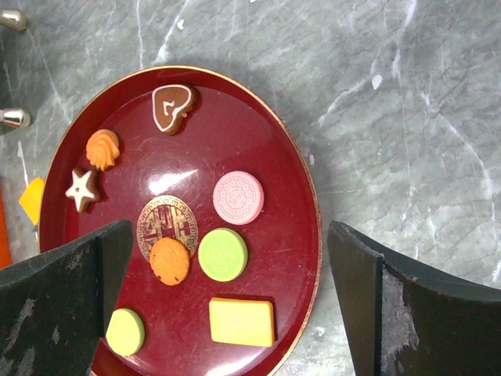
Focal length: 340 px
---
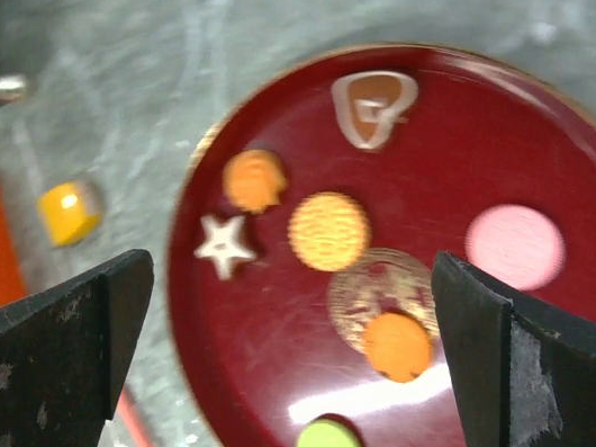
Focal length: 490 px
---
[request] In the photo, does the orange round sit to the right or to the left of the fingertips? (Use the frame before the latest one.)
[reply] left
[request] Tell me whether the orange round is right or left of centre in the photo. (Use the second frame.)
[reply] right
